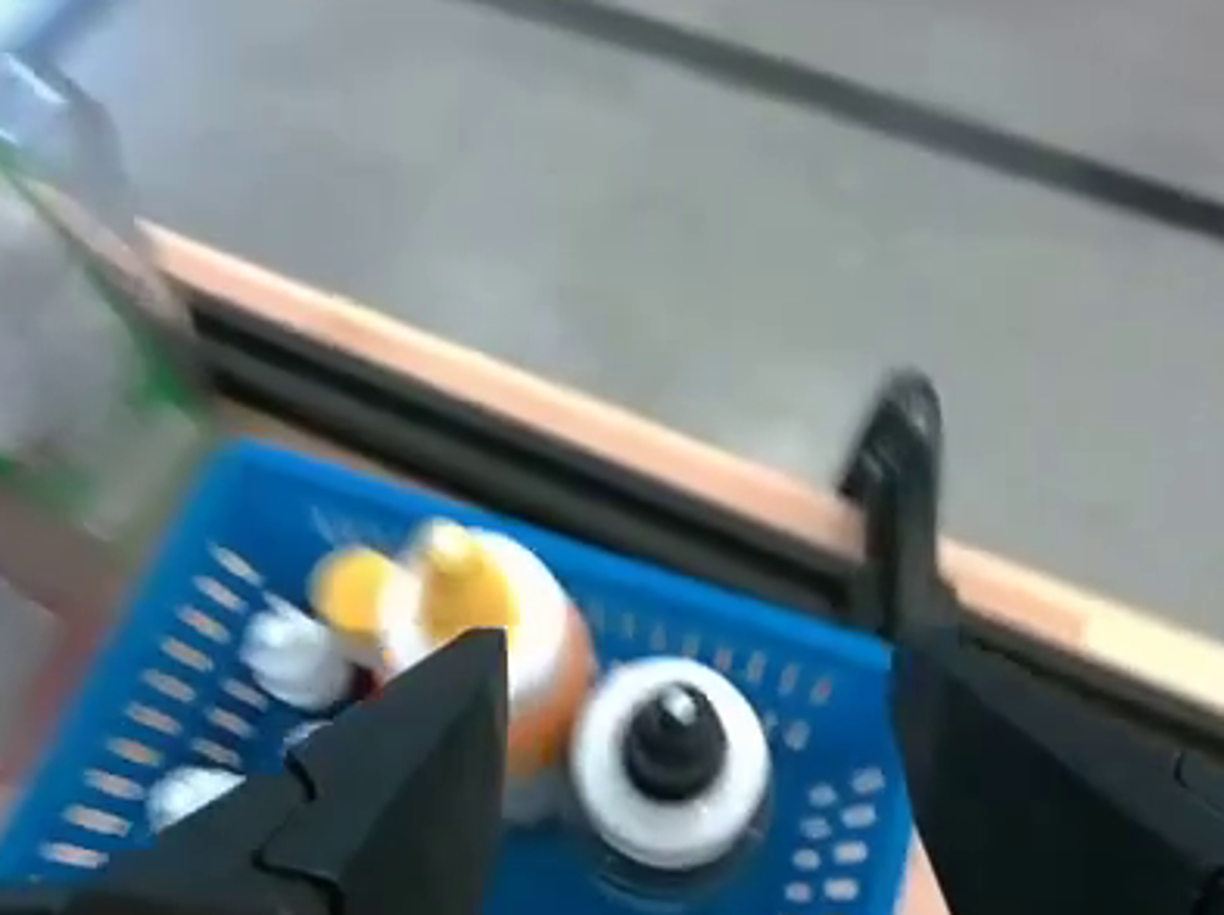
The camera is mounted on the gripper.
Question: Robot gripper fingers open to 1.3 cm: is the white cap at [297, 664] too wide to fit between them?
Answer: yes

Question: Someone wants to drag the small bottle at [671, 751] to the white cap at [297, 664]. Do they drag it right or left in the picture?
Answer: left

